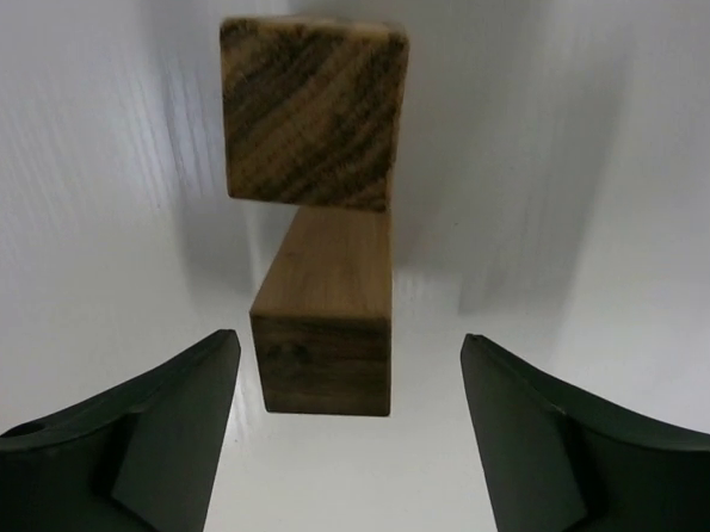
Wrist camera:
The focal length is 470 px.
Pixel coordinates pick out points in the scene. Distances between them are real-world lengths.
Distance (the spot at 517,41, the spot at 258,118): 8 centimetres
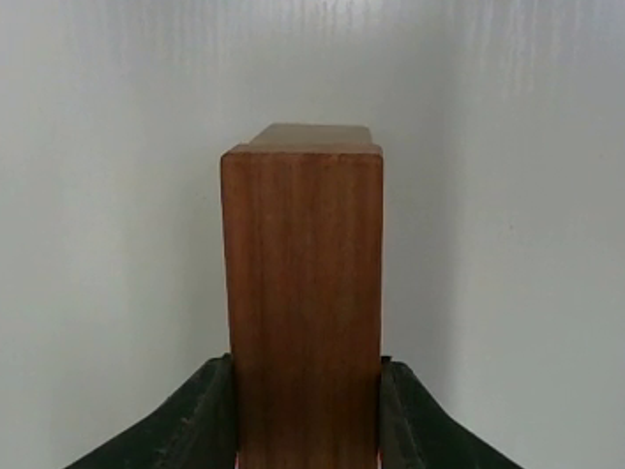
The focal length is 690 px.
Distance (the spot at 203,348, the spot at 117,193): 6 centimetres
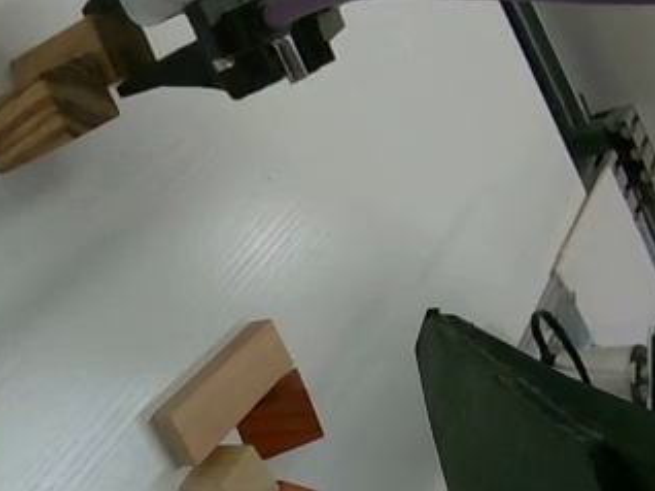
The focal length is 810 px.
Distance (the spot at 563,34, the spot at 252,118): 63 centimetres
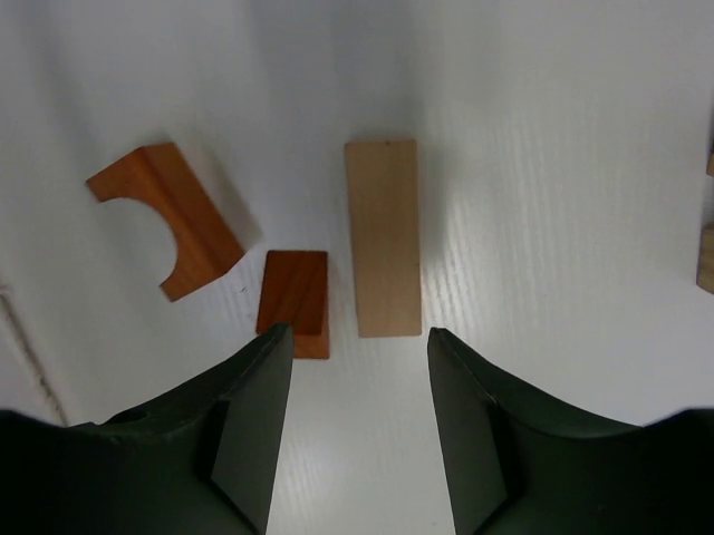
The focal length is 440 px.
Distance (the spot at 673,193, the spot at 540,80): 8 centimetres
